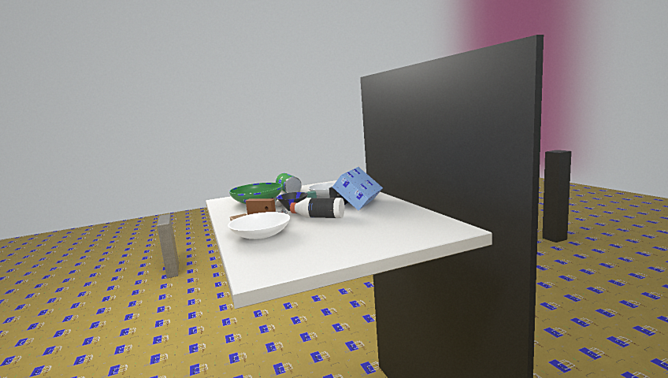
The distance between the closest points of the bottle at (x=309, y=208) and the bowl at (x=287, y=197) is 3 centimetres.
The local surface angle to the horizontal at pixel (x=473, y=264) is 90°.
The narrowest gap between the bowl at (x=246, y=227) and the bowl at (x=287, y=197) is 11 centimetres.
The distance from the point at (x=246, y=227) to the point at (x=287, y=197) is 24 centimetres.
